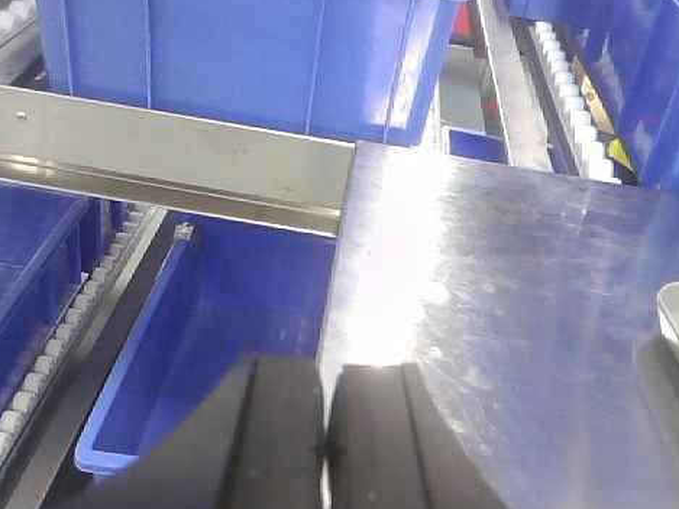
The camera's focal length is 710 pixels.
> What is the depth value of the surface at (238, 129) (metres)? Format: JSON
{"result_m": 0.59}
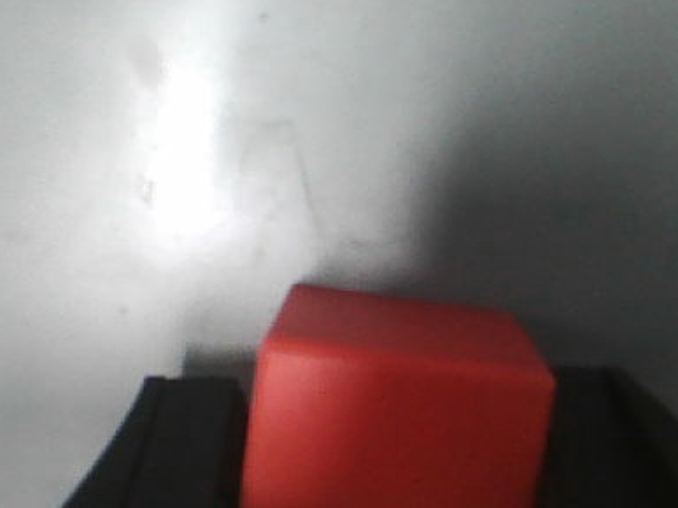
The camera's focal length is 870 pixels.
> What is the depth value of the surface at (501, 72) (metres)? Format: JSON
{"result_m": 0.12}
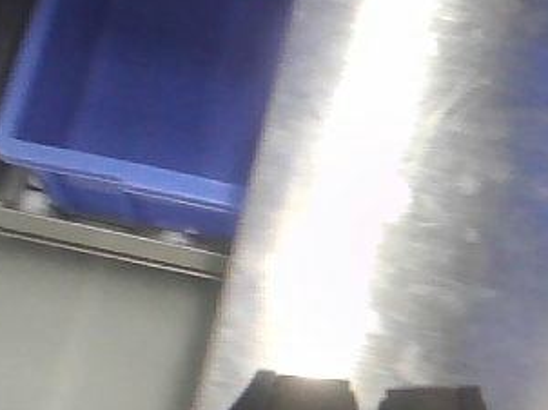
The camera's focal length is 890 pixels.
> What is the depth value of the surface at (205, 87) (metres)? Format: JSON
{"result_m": 0.99}
